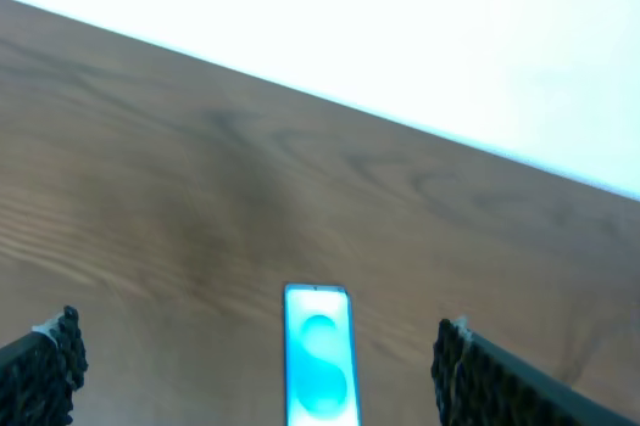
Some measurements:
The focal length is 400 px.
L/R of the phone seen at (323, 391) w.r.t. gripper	Right.
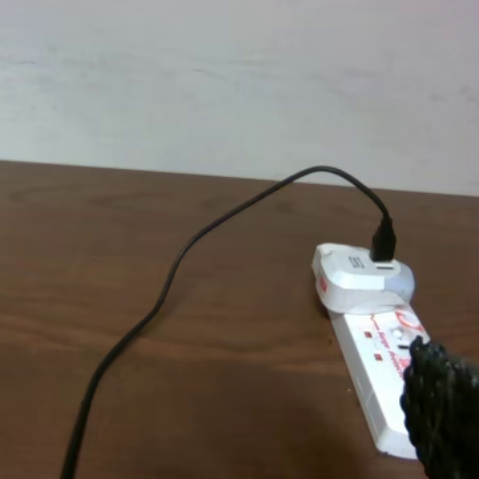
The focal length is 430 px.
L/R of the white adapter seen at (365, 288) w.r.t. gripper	Right.
